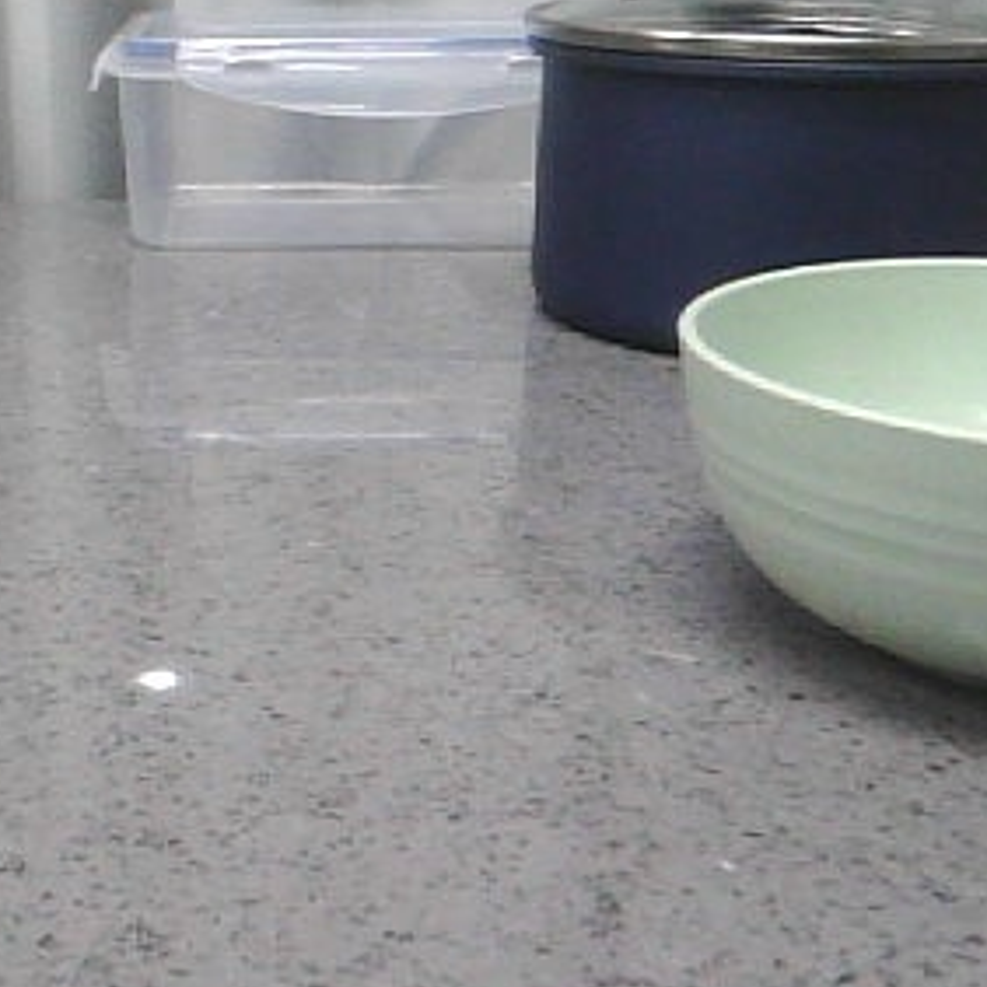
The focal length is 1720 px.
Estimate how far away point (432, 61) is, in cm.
61.7
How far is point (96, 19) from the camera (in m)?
0.76
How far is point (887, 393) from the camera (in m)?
0.37
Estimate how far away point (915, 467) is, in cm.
26.5
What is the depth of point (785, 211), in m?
0.48
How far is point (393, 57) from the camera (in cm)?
61.7
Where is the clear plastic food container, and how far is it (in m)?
(358, 131), 0.816 m
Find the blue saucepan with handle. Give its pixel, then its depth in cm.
(761, 113), 47.3 cm
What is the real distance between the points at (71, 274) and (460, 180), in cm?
18.1
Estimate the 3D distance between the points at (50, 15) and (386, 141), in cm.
16.6
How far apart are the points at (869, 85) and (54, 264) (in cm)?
41.5
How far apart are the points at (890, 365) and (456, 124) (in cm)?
43.2
